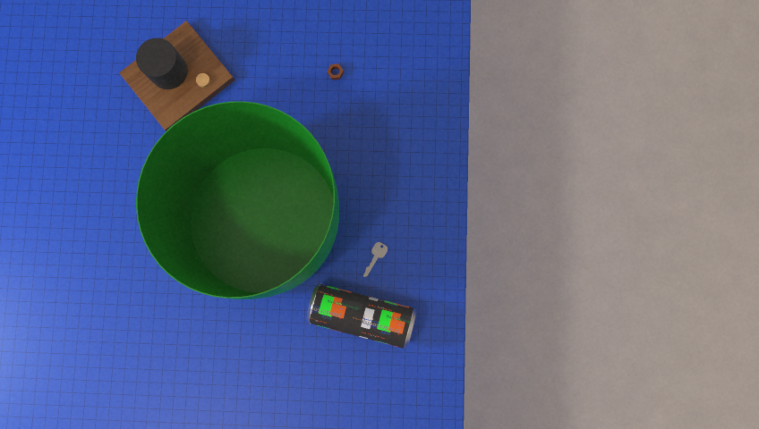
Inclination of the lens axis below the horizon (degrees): 82
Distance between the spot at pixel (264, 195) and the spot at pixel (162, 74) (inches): 8
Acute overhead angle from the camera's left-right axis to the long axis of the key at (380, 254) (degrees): 59
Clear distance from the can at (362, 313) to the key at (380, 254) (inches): 1
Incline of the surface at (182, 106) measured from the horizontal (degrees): 0
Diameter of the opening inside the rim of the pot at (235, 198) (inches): 9
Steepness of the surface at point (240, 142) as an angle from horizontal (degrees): 83
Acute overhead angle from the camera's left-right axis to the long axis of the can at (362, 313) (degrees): 15
